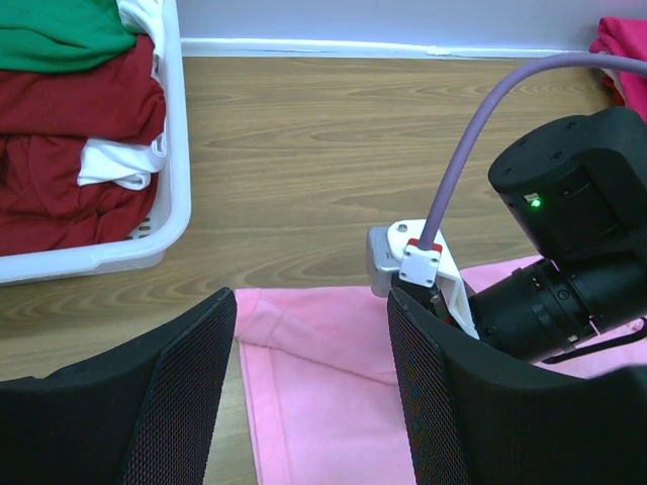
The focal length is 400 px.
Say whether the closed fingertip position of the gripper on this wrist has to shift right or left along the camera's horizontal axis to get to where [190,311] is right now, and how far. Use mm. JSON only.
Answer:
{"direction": "left", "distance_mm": 34}

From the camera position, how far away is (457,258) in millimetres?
426

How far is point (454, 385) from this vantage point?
0.235 ft

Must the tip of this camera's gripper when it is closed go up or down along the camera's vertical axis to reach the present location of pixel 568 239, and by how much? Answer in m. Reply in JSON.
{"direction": "up", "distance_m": 0.023}

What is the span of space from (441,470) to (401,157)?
1.416ft

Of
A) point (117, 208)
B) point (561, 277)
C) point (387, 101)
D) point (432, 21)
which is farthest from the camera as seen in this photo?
point (432, 21)

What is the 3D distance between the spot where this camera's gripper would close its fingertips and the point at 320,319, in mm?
224

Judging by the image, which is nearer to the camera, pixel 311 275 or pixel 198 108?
pixel 311 275

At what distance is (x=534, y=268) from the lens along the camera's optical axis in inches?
9.88

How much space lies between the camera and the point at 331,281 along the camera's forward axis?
390 millimetres

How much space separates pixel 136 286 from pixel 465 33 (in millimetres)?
567

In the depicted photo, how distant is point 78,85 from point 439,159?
0.38 meters

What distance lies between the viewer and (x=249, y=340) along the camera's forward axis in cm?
34.9

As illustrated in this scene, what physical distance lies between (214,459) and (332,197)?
10.70 inches

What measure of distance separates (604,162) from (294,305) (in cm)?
26.2

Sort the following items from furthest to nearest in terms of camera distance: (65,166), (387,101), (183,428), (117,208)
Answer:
(387,101), (117,208), (65,166), (183,428)

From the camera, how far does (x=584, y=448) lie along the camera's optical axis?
0.04 metres

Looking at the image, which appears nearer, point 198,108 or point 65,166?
point 65,166

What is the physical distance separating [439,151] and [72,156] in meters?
0.39

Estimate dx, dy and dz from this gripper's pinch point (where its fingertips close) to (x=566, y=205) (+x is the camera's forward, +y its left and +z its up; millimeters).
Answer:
(49, -128, 40)

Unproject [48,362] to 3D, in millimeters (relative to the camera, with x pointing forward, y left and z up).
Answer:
(318, 226, -93)

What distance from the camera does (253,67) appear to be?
50.7 centimetres

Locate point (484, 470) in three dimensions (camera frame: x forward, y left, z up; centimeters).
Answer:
(6.4, -2.6, -3.6)

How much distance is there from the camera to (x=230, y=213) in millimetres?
406

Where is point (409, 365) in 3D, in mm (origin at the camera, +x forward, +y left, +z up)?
(110, -23, -33)

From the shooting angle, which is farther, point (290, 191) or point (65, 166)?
point (290, 191)

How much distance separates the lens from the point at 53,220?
33.3 cm
